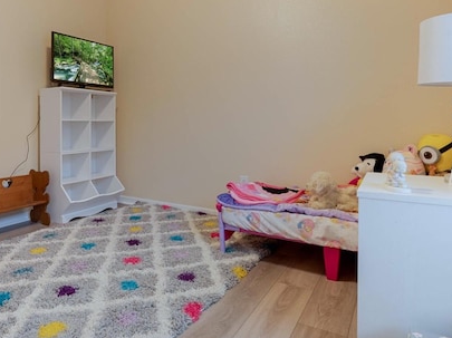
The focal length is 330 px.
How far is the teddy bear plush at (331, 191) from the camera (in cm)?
198.2
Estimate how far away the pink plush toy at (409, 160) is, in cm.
193.2
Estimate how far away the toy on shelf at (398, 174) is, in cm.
120.5
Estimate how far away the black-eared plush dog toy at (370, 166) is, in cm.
220.3
